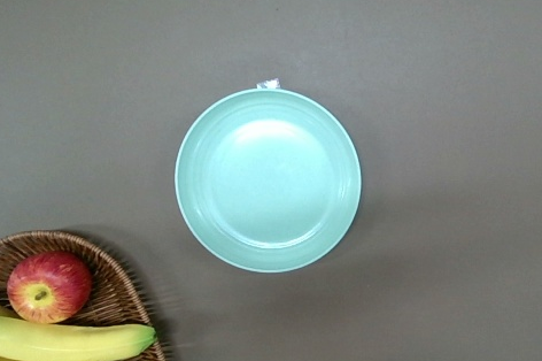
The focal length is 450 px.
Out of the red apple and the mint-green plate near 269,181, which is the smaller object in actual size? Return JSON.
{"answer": "red apple"}
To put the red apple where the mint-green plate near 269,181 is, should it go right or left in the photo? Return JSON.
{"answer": "right"}
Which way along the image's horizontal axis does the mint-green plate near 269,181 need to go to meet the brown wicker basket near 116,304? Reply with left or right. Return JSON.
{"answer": "left"}
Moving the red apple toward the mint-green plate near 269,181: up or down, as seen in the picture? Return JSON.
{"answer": "up"}
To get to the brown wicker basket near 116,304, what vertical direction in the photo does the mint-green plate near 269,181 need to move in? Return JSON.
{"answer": "down"}
